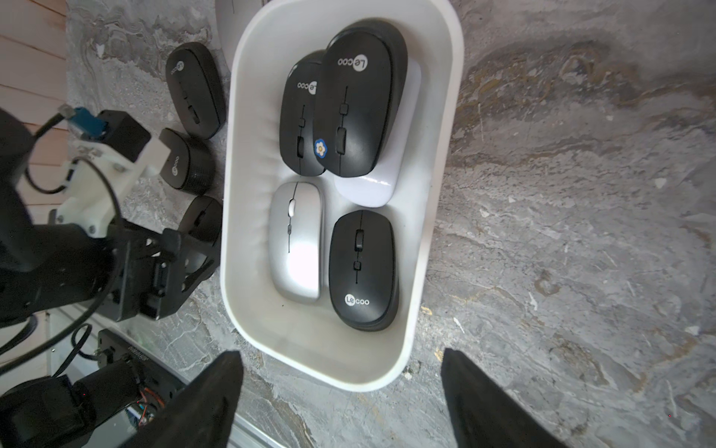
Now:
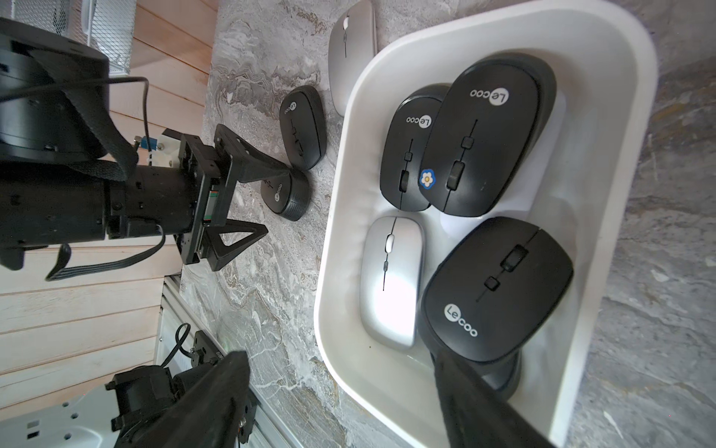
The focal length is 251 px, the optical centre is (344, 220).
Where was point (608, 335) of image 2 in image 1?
[455, 261]
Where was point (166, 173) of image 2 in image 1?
moved
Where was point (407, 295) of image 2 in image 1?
[310, 253]
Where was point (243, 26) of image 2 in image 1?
out of view
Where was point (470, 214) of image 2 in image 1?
[352, 174]
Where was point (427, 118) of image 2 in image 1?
[315, 84]
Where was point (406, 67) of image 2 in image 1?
[288, 30]
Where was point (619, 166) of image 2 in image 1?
[442, 128]
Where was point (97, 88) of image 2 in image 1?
moved
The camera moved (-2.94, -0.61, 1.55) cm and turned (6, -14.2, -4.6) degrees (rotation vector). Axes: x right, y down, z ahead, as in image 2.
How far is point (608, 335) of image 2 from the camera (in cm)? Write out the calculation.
Match in image 1: (455, 261)
Lens distortion: small, but non-square pixels can throw off triangulation
Depth ≈ 15.3 cm
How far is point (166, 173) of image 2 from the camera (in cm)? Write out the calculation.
Match in image 1: it moved, so can't triangulate
Depth ≈ 19.6 cm
